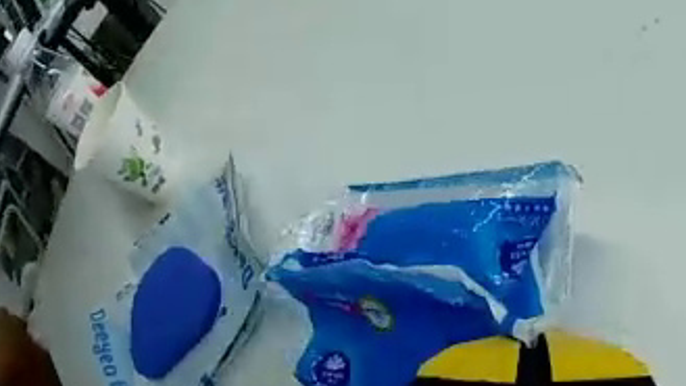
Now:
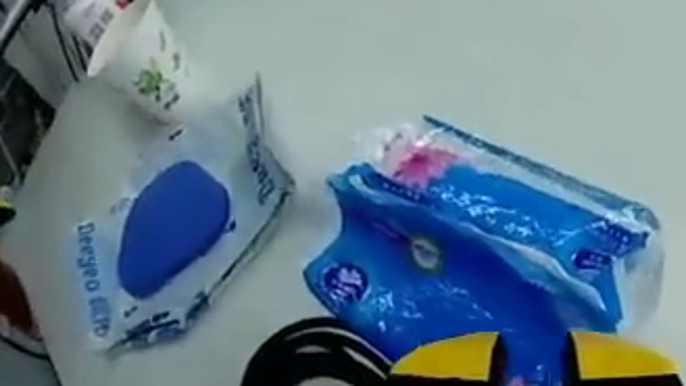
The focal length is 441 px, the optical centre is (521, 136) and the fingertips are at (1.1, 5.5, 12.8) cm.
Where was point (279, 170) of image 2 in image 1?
[254, 257]
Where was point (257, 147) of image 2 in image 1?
[234, 232]
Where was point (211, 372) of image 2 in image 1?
out of view
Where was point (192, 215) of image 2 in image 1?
[188, 300]
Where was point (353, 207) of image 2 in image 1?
[305, 294]
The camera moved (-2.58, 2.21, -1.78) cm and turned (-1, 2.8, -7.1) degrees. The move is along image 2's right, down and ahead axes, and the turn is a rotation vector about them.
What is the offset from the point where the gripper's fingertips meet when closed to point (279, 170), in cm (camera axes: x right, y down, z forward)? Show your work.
Same point in image 1: (254, 257)
Lens distortion: too large to triangulate
Depth ≈ 19.3 cm
Right of the camera ≈ -11.9 cm
Down from the camera ≈ 1.7 cm
From the fingertips = (right, down, depth) − fingertips = (-11.9, 1.7, 19.3) − (1.1, 5.5, 12.8) = (-13.0, -3.8, 6.5) cm
Is that point where the fingertips would close? no
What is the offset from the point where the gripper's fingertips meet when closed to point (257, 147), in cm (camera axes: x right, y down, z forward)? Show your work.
Same point in image 1: (234, 232)
Lens distortion: too large to triangulate
Depth ≈ 20.5 cm
Right of the camera ≈ -14.1 cm
Down from the camera ≈ 0.6 cm
From the fingertips = (right, down, depth) − fingertips = (-14.1, 0.6, 20.5) − (1.1, 5.5, 12.8) = (-15.2, -4.9, 7.7) cm
Is that point where the fingertips would close? no
